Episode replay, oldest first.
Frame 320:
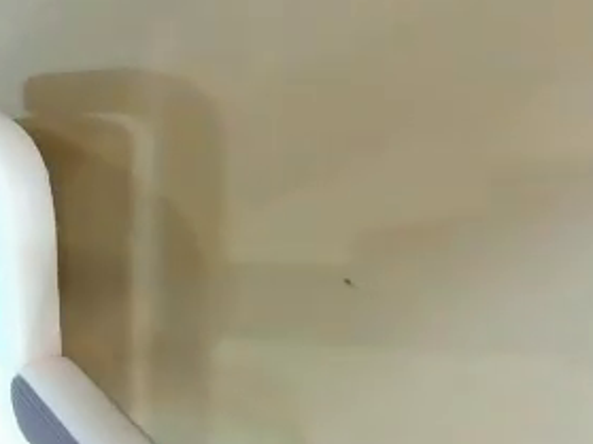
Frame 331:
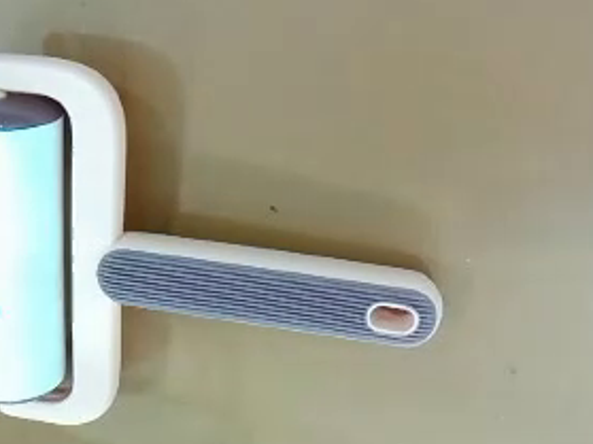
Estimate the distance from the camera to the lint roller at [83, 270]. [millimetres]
approximately 236mm
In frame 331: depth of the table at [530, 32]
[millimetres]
approximately 210mm
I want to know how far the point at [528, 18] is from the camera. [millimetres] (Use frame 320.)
approximately 171mm
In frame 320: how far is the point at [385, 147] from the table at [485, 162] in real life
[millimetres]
approximately 25mm
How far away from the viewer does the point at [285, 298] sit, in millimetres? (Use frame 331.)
approximately 234mm
